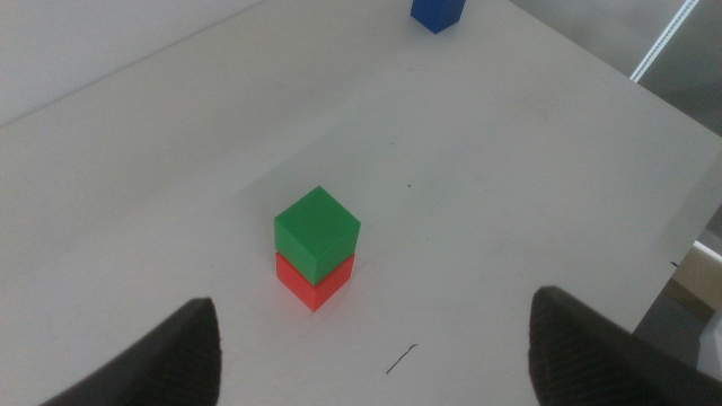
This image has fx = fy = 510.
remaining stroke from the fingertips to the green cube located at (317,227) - 26 centimeters.
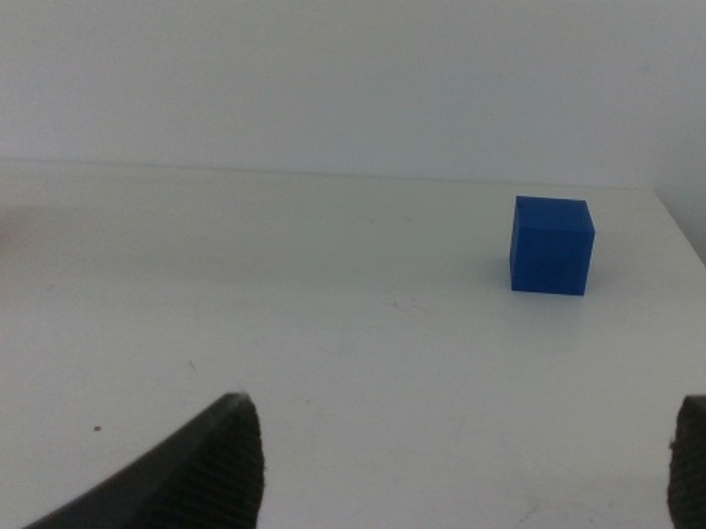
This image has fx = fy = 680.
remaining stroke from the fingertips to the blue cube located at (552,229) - 33 centimeters.
